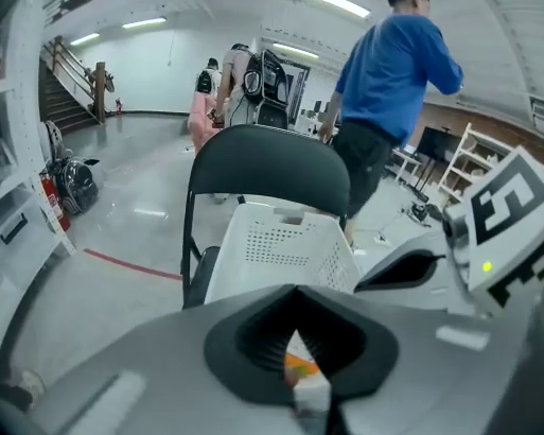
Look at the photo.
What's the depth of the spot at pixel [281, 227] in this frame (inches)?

16

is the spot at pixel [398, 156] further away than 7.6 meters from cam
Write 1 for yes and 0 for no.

0

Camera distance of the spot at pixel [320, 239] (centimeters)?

43

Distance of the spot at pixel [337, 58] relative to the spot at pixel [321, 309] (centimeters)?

549

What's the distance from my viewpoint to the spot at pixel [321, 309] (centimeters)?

8

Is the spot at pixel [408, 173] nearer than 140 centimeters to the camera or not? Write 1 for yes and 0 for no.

0

